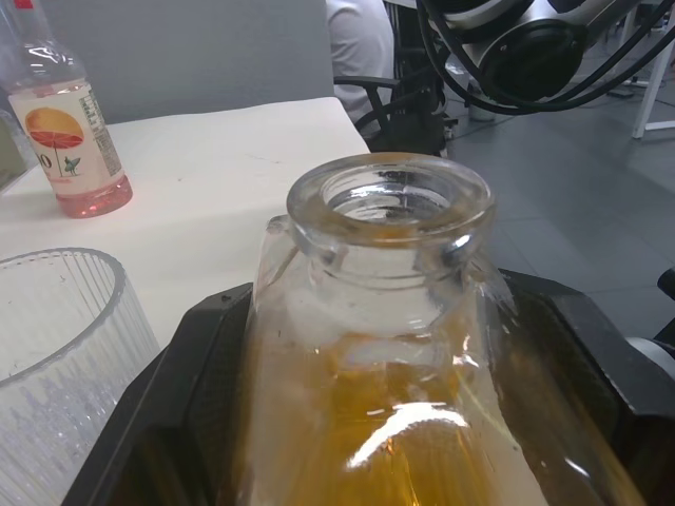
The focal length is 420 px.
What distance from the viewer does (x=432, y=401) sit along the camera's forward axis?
69 mm

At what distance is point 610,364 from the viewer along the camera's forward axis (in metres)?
0.06

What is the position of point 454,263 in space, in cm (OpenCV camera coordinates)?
(2.1, 0.2, 7.5)

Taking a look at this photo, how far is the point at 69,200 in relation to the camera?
0.35m

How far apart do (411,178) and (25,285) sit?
13.5 centimetres

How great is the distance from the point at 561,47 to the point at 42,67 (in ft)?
1.20

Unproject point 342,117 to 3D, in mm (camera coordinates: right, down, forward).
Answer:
(7, -181, 555)

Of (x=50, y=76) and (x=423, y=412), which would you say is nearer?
(x=423, y=412)

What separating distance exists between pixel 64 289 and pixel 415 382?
0.432ft

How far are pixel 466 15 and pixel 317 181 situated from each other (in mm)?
244

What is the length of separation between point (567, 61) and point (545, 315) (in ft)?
0.88

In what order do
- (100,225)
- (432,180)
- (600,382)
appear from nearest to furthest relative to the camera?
(600,382) → (432,180) → (100,225)

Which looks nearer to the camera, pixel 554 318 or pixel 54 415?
pixel 554 318

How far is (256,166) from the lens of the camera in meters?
0.43

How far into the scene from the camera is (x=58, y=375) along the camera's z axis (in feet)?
0.33

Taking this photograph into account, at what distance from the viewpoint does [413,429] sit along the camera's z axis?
67 mm

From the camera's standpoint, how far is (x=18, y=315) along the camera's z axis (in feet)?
0.46

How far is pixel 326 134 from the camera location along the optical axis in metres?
0.50

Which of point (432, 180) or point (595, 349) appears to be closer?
point (595, 349)

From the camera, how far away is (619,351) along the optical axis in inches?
2.46

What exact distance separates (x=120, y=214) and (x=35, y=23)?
153 millimetres

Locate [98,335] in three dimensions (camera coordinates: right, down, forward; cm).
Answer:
(-6.1, 2.1, 10.5)

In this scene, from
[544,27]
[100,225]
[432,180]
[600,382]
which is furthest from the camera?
[100,225]
